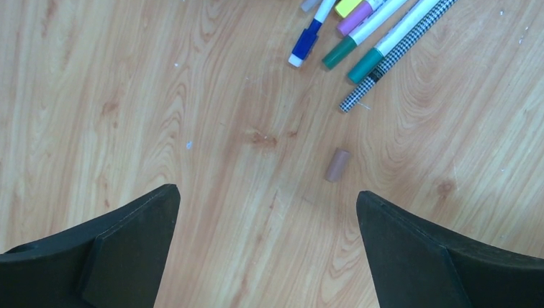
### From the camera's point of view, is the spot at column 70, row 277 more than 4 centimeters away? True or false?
true

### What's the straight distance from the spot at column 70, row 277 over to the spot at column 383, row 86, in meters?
0.260 meters

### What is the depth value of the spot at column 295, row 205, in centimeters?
30.5 centimeters

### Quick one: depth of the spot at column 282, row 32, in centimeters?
28.4 centimeters

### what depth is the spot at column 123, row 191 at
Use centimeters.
35.7 centimeters

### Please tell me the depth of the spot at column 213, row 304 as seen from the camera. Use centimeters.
34.8 centimeters

